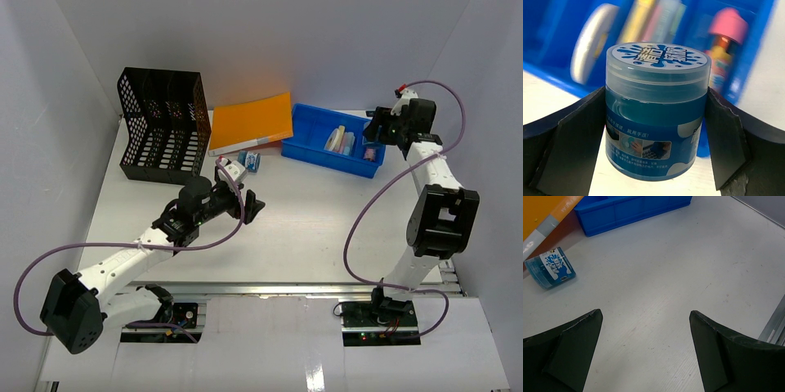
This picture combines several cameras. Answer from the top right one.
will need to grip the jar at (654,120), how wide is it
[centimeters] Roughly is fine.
Looks like 6 centimeters.
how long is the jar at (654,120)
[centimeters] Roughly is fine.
It comes to about 9 centimeters.
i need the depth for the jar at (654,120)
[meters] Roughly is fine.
Roughly 0.11 meters.
